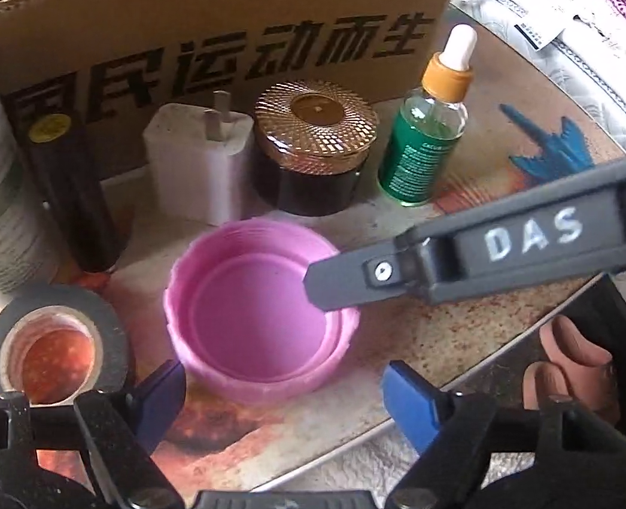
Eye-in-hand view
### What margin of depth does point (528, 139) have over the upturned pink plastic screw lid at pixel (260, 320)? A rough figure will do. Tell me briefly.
Around 5 inches deeper.

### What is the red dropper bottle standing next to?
The dropper bottle is green, and it's next to a dark jar with a gold-coloured lid.

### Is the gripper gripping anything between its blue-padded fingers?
No, the fingers are open and don't appear to be holding anything.

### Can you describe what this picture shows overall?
A cluttered tabletop with a patterned surface is seen from above, with small items such as a roll of tape, a plug adapter, a jar and a dropper bottle in front of a cardboard box. Black gripper parts with blue pads reach in from the bottom, and a dark bar comes in from the right. A pair of pinkish shoes sits on the floor beyond the table edge.

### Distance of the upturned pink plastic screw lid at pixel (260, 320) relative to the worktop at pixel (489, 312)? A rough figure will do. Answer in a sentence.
My estimate is 5 inches.

